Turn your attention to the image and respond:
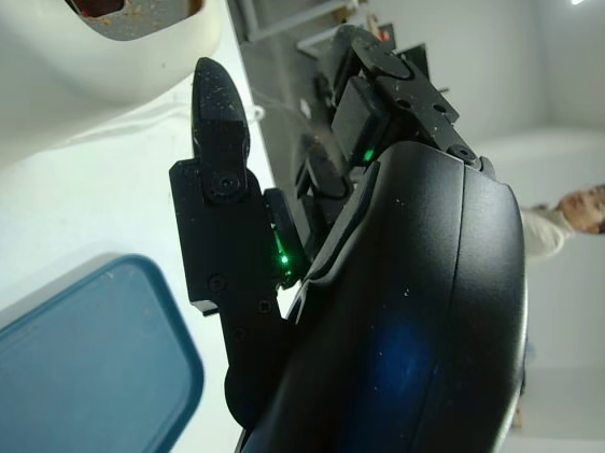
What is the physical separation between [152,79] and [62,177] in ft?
0.559

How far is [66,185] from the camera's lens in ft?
0.753

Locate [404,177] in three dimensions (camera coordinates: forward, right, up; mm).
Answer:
(71, 22, 11)

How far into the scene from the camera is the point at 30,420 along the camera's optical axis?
188mm

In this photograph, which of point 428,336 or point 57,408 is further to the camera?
point 57,408

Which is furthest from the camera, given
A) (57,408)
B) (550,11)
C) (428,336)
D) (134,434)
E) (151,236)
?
(550,11)

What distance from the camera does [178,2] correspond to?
5.32 inches

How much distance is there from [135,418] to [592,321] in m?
4.658

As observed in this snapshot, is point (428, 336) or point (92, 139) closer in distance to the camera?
point (428, 336)

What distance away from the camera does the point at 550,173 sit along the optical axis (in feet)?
10.749

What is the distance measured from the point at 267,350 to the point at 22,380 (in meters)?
0.207

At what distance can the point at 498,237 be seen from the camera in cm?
7.0

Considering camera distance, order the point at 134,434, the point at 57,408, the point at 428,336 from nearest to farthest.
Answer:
the point at 428,336, the point at 57,408, the point at 134,434

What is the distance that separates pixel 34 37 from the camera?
0.240 ft

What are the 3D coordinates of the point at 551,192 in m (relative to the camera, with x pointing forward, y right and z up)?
(3.307, 2.522, 0.350)

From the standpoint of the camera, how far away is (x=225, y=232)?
0.075 metres

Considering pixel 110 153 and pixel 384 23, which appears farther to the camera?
pixel 384 23

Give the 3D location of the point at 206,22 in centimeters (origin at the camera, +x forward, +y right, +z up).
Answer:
(14.0, -4.3, 9.1)

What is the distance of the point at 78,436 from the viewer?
212 millimetres

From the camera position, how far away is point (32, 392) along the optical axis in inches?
7.52

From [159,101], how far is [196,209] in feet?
1.010

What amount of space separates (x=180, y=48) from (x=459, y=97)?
4.258 meters

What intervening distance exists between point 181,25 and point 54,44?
0.060 metres
